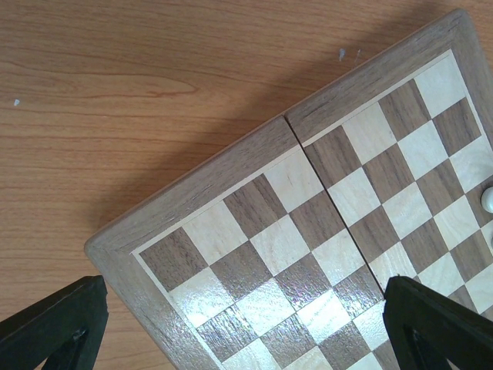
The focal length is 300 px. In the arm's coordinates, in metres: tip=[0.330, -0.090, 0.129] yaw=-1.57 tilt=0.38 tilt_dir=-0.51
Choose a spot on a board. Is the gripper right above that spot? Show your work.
Board: pixel (257, 264)
Spot straight below the gripper: (217, 227)
Error right in the image ≈ 0.026 m
Error up in the image ≈ -0.025 m
Image right, in the arm's axes = (cos(yaw), sin(yaw)) = (cos(-1.57), sin(-1.57)) = (0.001, -1.000)
Image up, in the arm's axes = (-sin(yaw), cos(yaw)) = (1.000, 0.001)
Move = error right × image right + error up × image up = 0.026 × (0.001, -1.000) + (-0.025) × (1.000, 0.001) = (-0.025, -0.026) m
Goal = tip + move = (0.330, -0.090) + (-0.025, -0.026) = (0.305, -0.116) m
Length of the move = √((-0.025)² + (-0.026)²) = 0.036 m
Lined up (within 0.02 m)? 0.036 ≥ 0.02, so no
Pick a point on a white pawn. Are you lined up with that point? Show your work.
White pawn: pixel (487, 198)
Spot straight below the gripper: (217, 227)
Error right in the image ≈ 0.193 m
Error up in the image ≈ 0.013 m
Image right, in the arm's axes = (cos(yaw), sin(yaw)) = (cos(-1.57), sin(-1.57)) = (0.001, -1.000)
Image up, in the arm's axes = (-sin(yaw), cos(yaw)) = (1.000, 0.001)
Move = error right × image right + error up × image up = 0.193 × (0.001, -1.000) + 0.013 × (1.000, 0.001) = (0.013, -0.193) m
Goal = tip + move = (0.330, -0.090) + (0.013, -0.193) = (0.343, -0.283) m
Length of the move = √(0.013² + (-0.193)²) = 0.193 m
Lined up (within 0.02 m)? 0.193 ≥ 0.02, so no
